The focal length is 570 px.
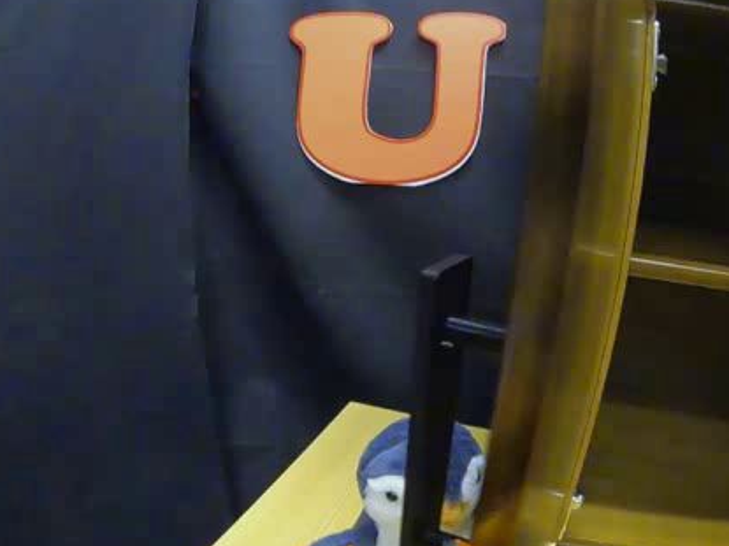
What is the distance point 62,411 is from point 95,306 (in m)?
0.159

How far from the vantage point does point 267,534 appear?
51.3 centimetres

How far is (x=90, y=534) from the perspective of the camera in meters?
0.666

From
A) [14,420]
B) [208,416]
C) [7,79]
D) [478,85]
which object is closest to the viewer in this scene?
[7,79]

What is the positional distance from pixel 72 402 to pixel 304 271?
1.276ft

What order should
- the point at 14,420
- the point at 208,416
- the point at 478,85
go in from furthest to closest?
1. the point at 208,416
2. the point at 478,85
3. the point at 14,420

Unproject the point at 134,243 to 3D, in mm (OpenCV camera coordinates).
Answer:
(-294, -46, 674)

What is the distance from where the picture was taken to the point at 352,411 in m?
0.835

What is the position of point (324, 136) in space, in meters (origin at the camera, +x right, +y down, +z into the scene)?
(-0.059, -0.218, 0.765)

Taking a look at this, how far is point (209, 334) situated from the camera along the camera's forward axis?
855mm

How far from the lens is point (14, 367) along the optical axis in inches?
22.14

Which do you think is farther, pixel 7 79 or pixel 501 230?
pixel 501 230

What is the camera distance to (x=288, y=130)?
0.762 metres

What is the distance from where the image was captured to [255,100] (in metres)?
0.740

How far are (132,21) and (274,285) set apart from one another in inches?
19.03

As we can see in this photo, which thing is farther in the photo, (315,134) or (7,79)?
(315,134)

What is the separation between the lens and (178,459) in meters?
0.792

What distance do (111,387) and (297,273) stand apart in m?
0.323

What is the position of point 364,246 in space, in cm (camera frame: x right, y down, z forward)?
(-0.1, -4.3, 80.7)

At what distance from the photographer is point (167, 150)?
68.6 cm

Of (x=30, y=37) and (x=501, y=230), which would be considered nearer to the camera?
(x=30, y=37)

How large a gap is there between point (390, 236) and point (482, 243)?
0.427ft

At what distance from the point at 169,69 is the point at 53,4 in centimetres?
19.4
